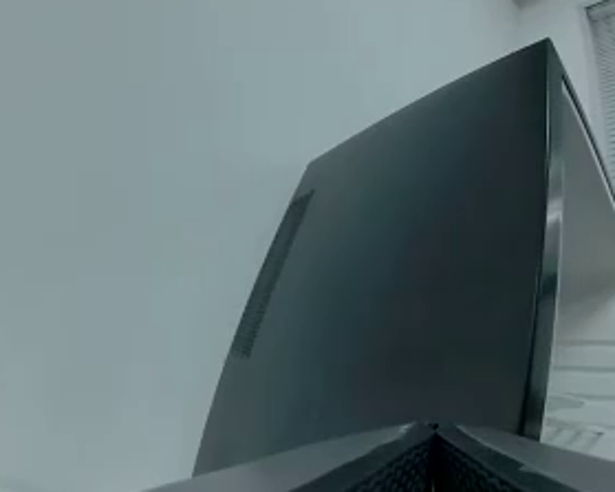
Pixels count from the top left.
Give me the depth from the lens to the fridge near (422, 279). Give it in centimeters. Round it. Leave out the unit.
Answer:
18
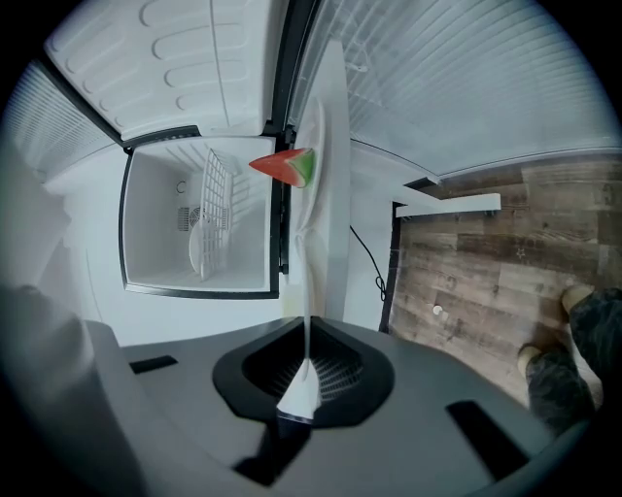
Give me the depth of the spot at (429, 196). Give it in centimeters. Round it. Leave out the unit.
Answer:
50
